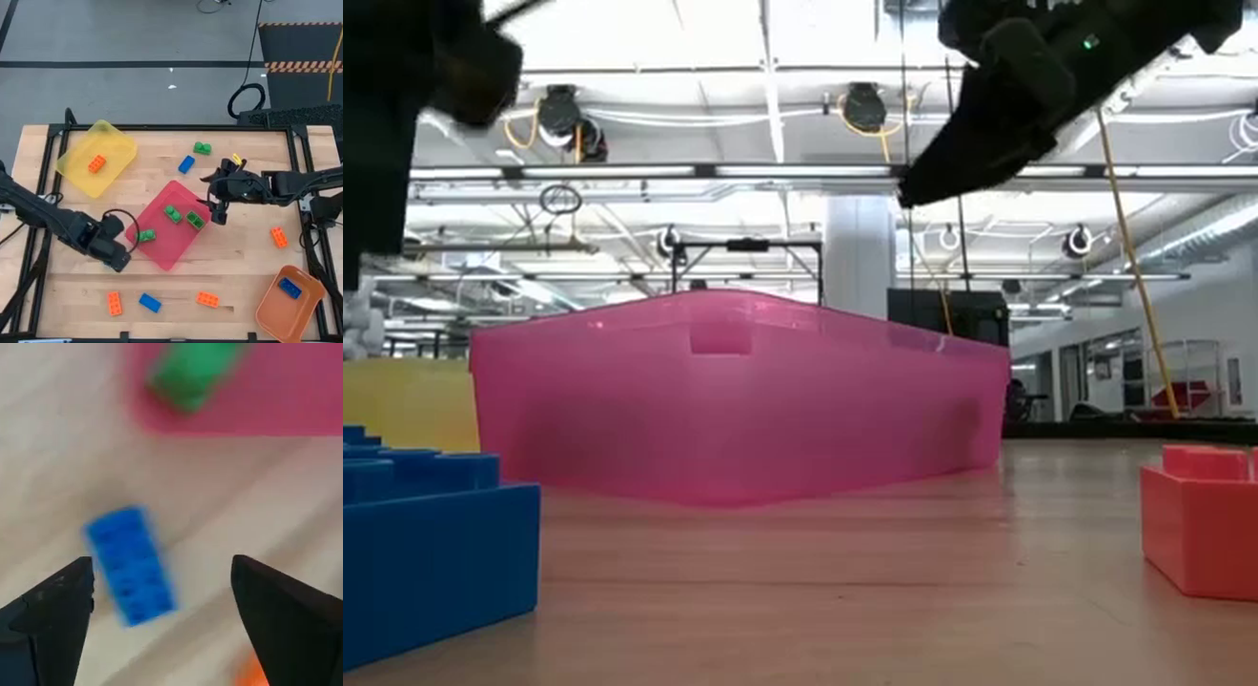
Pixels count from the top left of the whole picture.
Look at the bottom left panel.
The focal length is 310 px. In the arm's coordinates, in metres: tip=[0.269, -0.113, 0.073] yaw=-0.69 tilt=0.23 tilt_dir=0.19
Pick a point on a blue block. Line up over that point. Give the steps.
Blue block: at (132, 567)
Spot straight below the gripper: (133, 533)
Offset right in the picture ≈ 0.000 m
Offset up in the picture ≈ -0.020 m
Picture right, in the arm's axes = (cos(yaw), sin(yaw)) = (cos(-0.69), sin(-0.69)) = (0.771, -0.637)
Picture up, in the arm's axes = (-sin(yaw), cos(yaw)) = (0.637, 0.771)
Move = offset right * picture right + offset up * picture up = 0.000 * (0.771, -0.637) + (-0.020) * (0.637, 0.771) = (-0.013, -0.015) m
New position = tip + move = (0.269, -0.113) + (-0.013, -0.015) = (0.256, -0.128) m
Distance to move = sqrt((-0.013)^2 + (-0.015)^2) = 0.01985 m
Lined up before the move (within 0.02 m)? 0.01985 < 0.02, so yes
